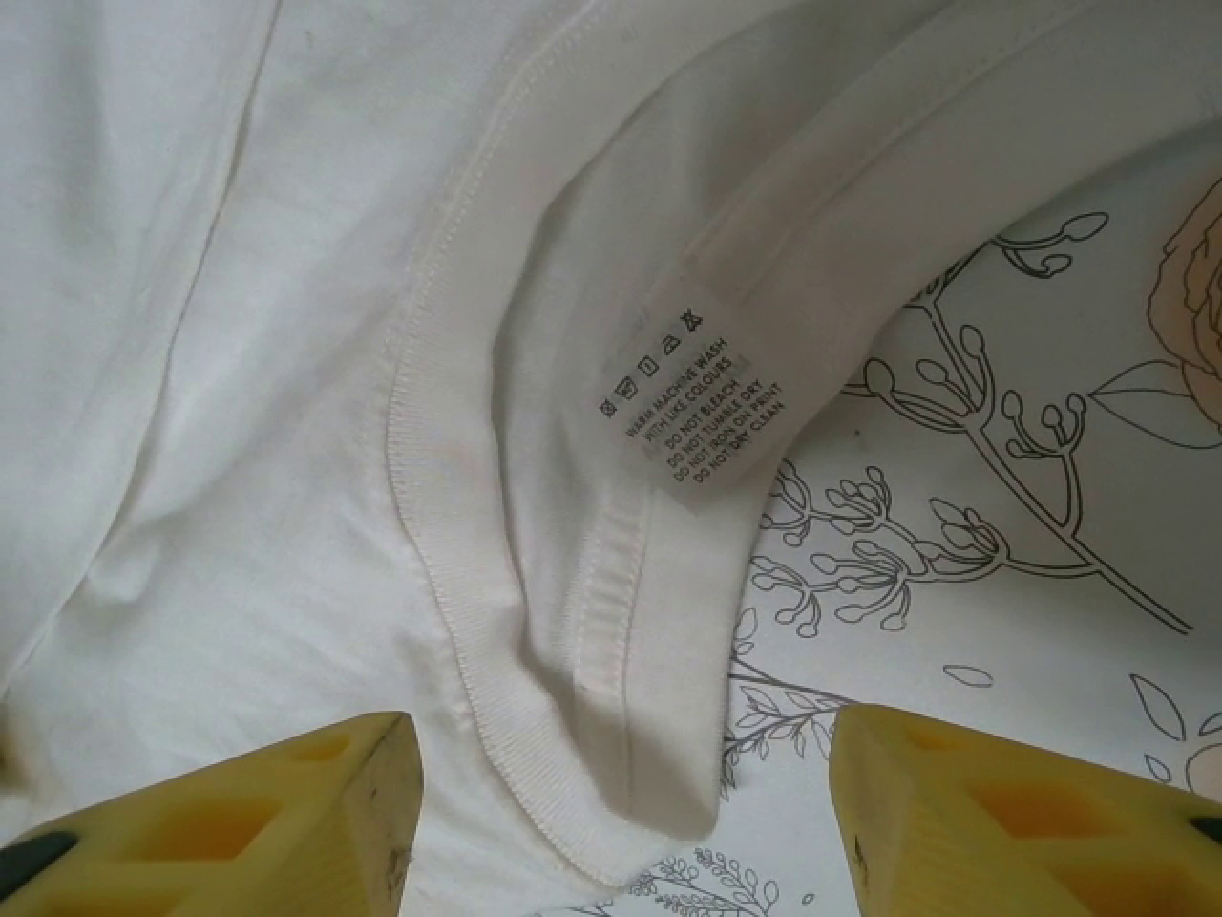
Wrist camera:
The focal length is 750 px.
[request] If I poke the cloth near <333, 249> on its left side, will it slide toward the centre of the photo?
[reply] yes
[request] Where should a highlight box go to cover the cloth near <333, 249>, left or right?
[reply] left
